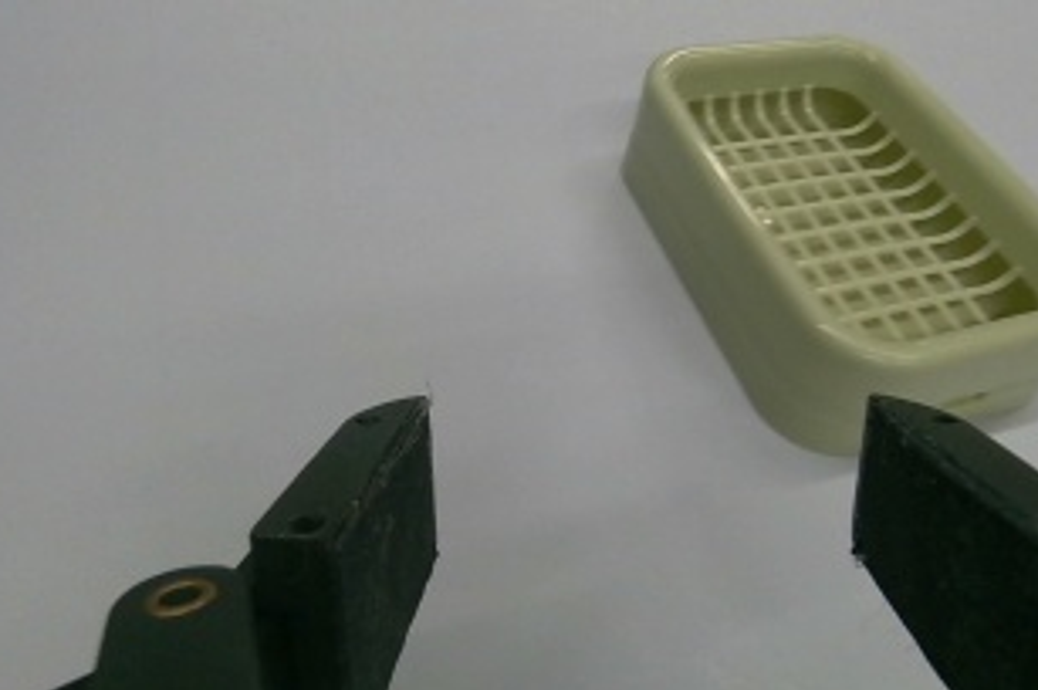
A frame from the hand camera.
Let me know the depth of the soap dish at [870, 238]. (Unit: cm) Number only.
19.9
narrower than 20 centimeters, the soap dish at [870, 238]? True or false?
true
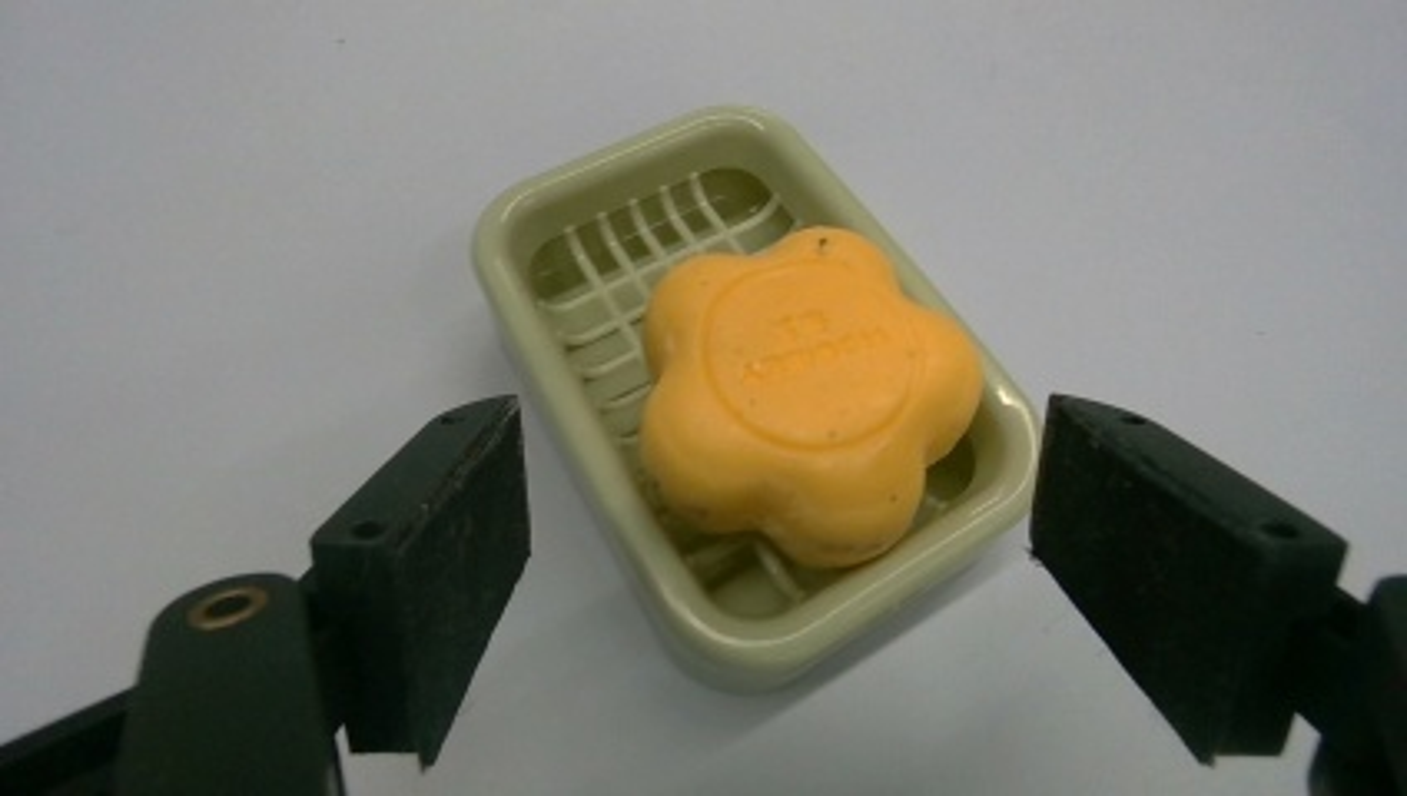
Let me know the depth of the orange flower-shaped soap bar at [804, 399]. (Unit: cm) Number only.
12.9
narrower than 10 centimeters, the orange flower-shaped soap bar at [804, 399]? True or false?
true
